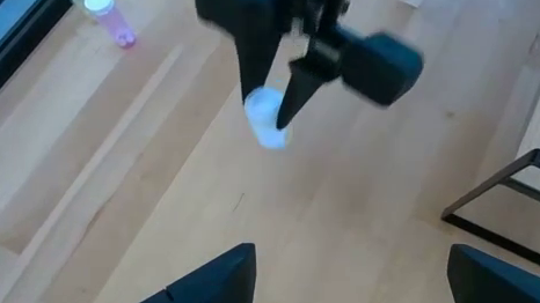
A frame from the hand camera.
**what correction lines the end effector up with the pink bottle at [100, 6]? horizontal and vertical
Use centimetres. Digits only. Use signs: + is right and up.**
-23.7, 11.5

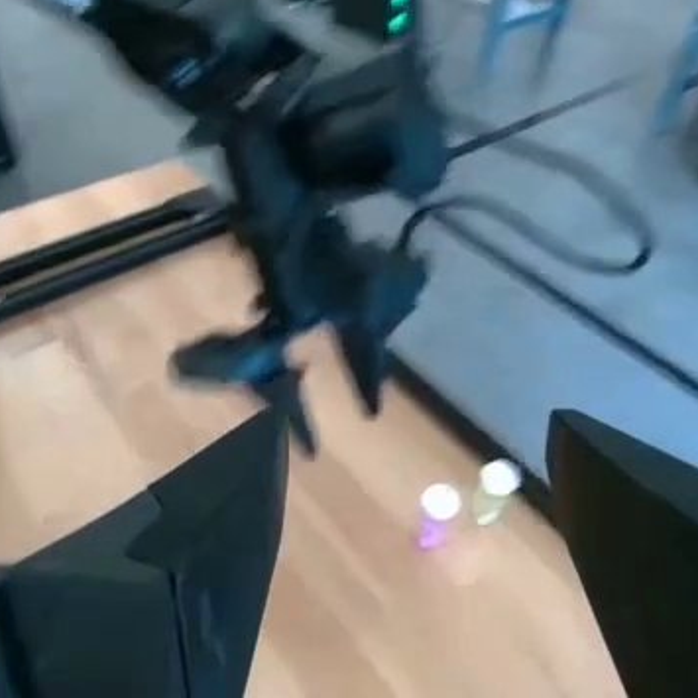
**what correction lines the end effector up with the bottle at [498, 474]? horizontal and vertical
Use centimetres. Digits only. Use signs: + is right and up.**
10.9, -22.5

